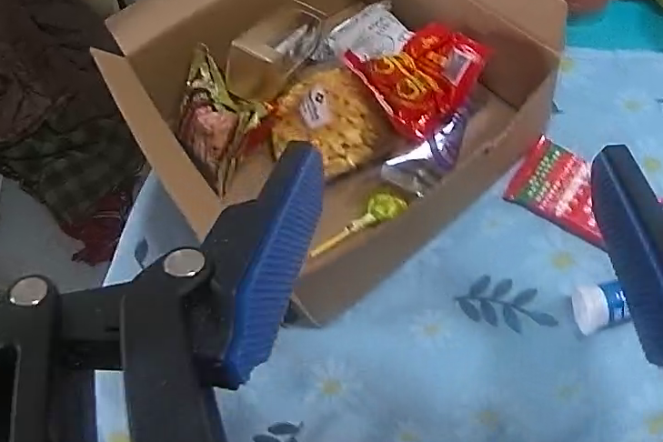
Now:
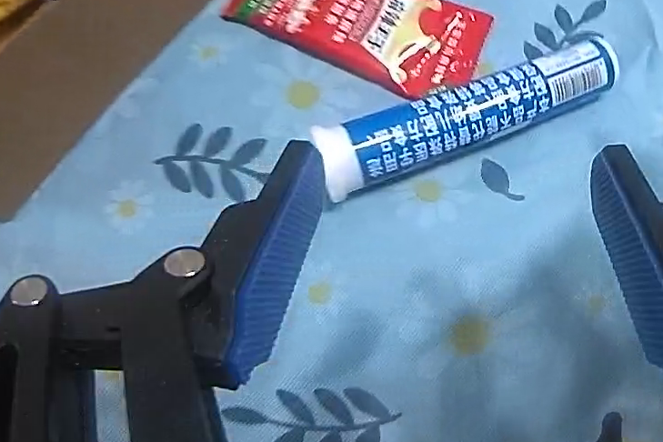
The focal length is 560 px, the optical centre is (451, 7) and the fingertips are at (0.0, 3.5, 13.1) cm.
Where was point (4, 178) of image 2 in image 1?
[329, 299]
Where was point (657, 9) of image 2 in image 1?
out of view
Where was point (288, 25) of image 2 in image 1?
[556, 211]
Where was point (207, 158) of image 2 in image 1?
[494, 299]
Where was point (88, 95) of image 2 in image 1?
[408, 250]
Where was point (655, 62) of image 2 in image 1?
out of view
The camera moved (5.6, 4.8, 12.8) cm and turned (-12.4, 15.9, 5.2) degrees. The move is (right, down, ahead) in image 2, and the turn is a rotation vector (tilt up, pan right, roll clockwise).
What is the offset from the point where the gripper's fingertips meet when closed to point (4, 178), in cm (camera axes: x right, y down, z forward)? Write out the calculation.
Same point in image 1: (329, 299)
Lens distortion: too large to triangulate
Estimated depth ≈ 17.9 cm
Right of the camera ≈ -19.8 cm
Down from the camera ≈ 7.6 cm
Offset = (right, down, depth) - fingertips = (-19.8, 7.6, 17.9) - (0.0, 3.5, 13.1) = (-19.8, 4.1, 4.8) cm
Between the fingers? no
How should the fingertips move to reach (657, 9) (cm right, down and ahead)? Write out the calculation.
Same point in image 1: out of view, so can't triangulate
Estimated depth ≈ 30.0 cm
Right of the camera ≈ 11.6 cm
Down from the camera ≈ 0.1 cm
Offset = (right, down, depth) - fingertips = (11.6, 0.1, 30.0) - (0.0, 3.5, 13.1) = (11.6, -3.4, 16.9) cm
Between the fingers? no
